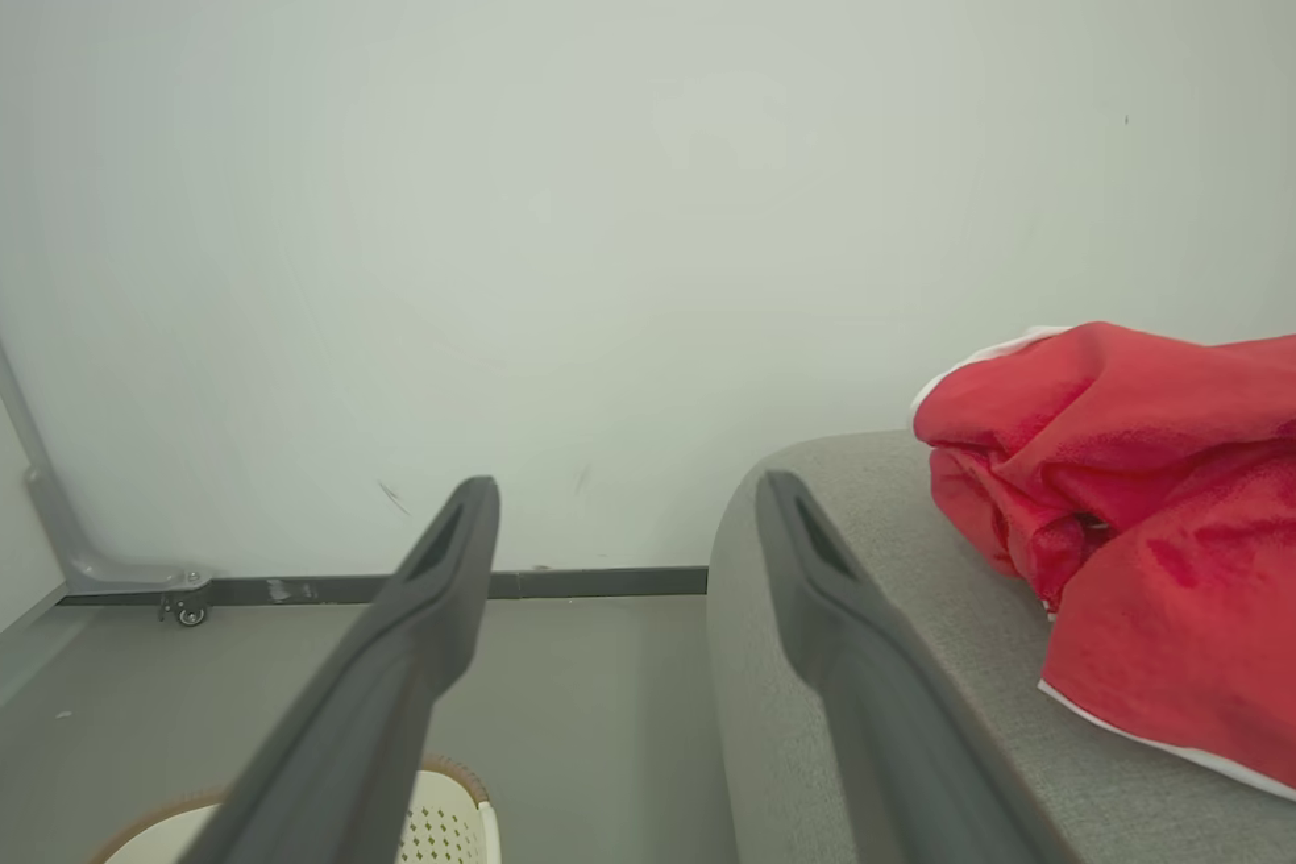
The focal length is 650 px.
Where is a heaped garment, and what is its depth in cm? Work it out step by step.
Location: (1187, 478)
Endpoints: (1174, 340), (1174, 752)
Size in pixels = 752 - 340 = 412 px
Real size ≈ 15.4 cm
Depth = focal length · real size / size in pixels = 650 · 15.4 / 412 = 24.3 cm
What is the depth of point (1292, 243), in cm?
68.4
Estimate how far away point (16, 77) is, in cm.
71.3
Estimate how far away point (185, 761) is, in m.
0.748
